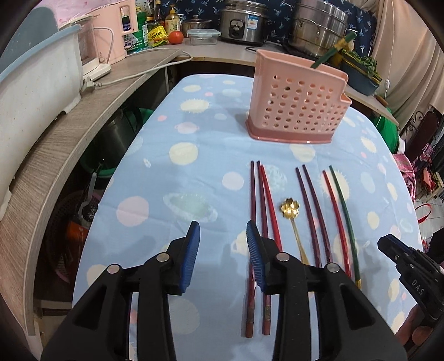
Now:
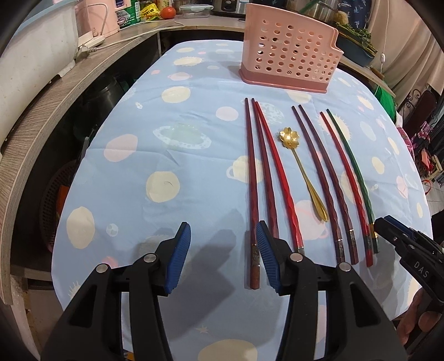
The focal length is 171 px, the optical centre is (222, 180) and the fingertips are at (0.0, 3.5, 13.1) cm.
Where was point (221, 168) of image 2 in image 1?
[226, 242]
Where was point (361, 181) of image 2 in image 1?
[353, 241]
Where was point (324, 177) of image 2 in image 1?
[317, 245]
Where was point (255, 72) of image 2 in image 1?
[262, 128]
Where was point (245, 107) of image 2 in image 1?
[250, 172]
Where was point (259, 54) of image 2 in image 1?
[267, 111]
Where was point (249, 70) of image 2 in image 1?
[256, 126]
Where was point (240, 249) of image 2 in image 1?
[238, 306]
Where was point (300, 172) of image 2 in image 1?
[296, 242]
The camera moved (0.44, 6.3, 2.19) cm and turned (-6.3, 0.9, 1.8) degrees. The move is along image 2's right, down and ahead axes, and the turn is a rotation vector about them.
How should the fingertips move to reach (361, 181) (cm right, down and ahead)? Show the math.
Match in image 1: (353, 241)
Lens distortion: too large to triangulate
Depth by eye ~ 17.4 cm
Right of the camera ~ 18.9 cm
Down from the camera ~ 0.2 cm
From the fingertips = (right, down, depth) - fingertips = (18.9, 0.2, 17.4) - (0.0, 3.5, 13.1) = (18.9, -3.3, 4.3) cm
Between the fingers? no
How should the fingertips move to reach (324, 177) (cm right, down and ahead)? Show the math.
Match in image 1: (317, 245)
Lens distortion: too large to triangulate
Depth by eye ~ 17.3 cm
Right of the camera ~ 11.8 cm
Down from the camera ~ -0.3 cm
From the fingertips = (right, down, depth) - fingertips = (11.8, -0.3, 17.3) - (0.0, 3.5, 13.1) = (11.8, -3.8, 4.2) cm
Between the fingers? no
